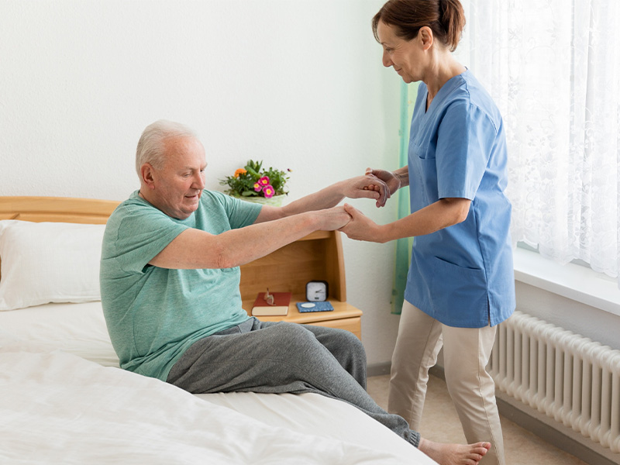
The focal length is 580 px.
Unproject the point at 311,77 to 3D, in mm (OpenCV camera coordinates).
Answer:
(6, -775, 2914)

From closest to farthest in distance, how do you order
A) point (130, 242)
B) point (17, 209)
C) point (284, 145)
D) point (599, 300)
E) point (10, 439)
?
1. point (10, 439)
2. point (130, 242)
3. point (599, 300)
4. point (17, 209)
5. point (284, 145)

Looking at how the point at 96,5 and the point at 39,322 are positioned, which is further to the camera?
the point at 96,5

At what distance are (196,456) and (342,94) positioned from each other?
2.23 metres

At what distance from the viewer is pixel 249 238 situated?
1.58 metres

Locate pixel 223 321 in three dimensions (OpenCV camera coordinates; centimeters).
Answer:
(-26, 27, 178)

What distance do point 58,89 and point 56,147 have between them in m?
0.25

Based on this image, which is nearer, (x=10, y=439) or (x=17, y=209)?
(x=10, y=439)

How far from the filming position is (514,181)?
246 cm

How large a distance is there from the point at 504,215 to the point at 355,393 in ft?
2.39

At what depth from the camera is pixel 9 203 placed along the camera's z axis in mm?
2447

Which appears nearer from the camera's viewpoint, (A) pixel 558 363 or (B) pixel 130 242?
(B) pixel 130 242

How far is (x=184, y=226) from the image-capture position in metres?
1.60

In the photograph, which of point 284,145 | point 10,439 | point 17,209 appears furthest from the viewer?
point 284,145

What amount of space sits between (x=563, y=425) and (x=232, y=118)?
197 centimetres

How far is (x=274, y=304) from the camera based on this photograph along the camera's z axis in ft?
8.87

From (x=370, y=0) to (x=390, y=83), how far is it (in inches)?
16.7

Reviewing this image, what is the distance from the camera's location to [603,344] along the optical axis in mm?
2125

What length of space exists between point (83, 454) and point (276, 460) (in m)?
0.38

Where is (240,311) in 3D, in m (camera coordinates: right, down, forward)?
(-0.22, 0.25, 1.88)

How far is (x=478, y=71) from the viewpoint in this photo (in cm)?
260

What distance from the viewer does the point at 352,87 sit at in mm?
2986

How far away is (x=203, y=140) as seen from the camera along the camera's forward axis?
109 inches
